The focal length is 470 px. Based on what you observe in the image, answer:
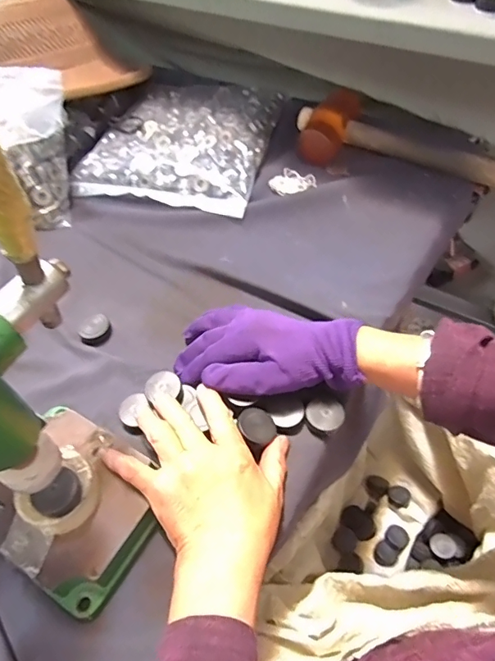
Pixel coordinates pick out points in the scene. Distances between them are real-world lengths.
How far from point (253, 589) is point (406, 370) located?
194mm

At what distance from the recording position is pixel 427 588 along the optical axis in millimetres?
475

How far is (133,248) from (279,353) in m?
0.262

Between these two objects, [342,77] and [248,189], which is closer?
[248,189]

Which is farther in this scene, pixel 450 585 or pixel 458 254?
pixel 458 254

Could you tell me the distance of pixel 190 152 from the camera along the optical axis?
2.015 feet

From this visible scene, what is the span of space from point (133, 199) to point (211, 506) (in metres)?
0.417

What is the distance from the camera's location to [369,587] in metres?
0.488

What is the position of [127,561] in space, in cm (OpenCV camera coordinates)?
(-9.0, 17.4, 35.3)

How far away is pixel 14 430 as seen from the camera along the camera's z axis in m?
0.269

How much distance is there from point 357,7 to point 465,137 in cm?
26.0

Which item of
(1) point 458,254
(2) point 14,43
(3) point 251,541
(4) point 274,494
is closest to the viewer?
(3) point 251,541

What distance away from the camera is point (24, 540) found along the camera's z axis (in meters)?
0.335

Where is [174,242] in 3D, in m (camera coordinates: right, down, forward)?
(-0.086, -0.103, 0.550)

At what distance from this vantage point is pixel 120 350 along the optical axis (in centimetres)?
47.3

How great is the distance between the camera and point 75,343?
478mm

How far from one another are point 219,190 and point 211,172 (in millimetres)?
30

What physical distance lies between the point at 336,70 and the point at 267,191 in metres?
0.206

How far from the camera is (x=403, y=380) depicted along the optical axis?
37.1 cm

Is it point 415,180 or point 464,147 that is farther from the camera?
point 464,147

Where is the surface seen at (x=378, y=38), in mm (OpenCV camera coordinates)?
(140, -311, 501)

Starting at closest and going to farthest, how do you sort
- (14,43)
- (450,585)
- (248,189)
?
(450,585) → (248,189) → (14,43)

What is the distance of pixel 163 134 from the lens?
0.647 m
